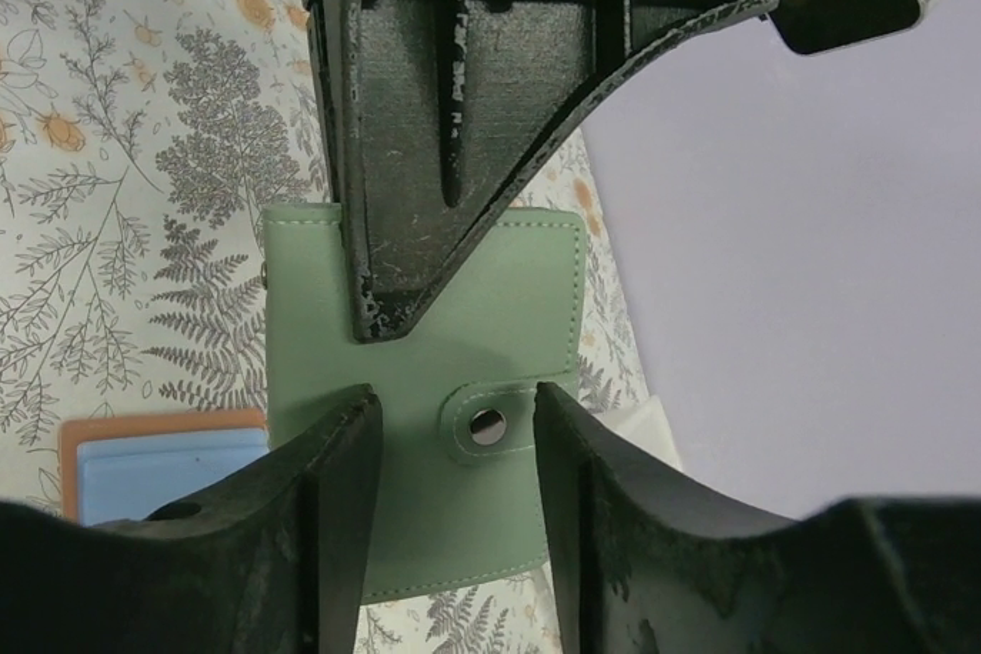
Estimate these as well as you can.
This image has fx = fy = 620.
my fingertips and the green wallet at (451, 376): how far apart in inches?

0.2 inches

